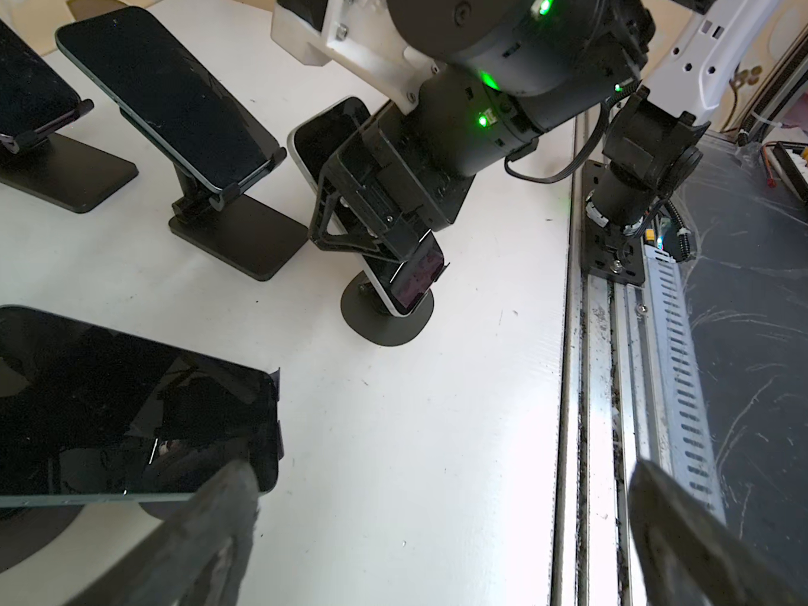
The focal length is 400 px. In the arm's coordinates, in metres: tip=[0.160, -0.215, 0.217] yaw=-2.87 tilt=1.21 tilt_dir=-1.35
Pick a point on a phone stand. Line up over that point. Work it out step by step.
Phone stand: pixel (369, 318)
Where the gripper would land: (395, 586)
Gap right in the picture ≈ -0.037 m
Gap up in the picture ≈ 0.180 m
Picture right, in the arm's axes = (cos(yaw), sin(yaw)) = (cos(-2.87), sin(-2.87)) = (-0.963, -0.268)
Picture up, in the arm's axes = (-sin(yaw), cos(yaw)) = (0.268, -0.963)
Move = gap right · picture right + gap up · picture up = -0.037 · (-0.963, -0.268) + 0.180 · (0.268, -0.963) = (0.084, -0.163) m
New position = tip + move = (0.160, -0.215) + (0.084, -0.163) = (0.244, -0.378) m
Distance to move = √(0.084² + (-0.163)²) = 0.183 m
Lined up before moving (within 0.02 m)? 0.183 ≥ 0.02, so no
